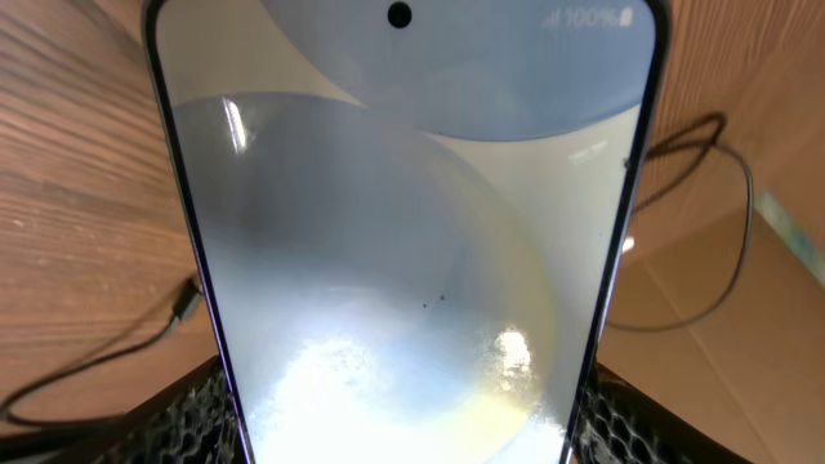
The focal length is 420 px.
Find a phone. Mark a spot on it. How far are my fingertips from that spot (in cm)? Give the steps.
Where the fingertips would meet: at (409, 380), depth ≈ 9.5 cm
Phone: at (407, 135), depth ≈ 6.6 cm
Ahead = object depth − fingertip depth = 6.6 − 9.5 = -2.9 cm
Right of the fingertips ≈ 0.0 cm
Down from the fingertips ≈ -4.9 cm
Distance = √(ahead² + right² + down²) = √((-2.9)² + 0.0² + (-4.9)²) = 5.7 cm
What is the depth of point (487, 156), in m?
0.067
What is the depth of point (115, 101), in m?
0.121
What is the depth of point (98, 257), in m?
0.178
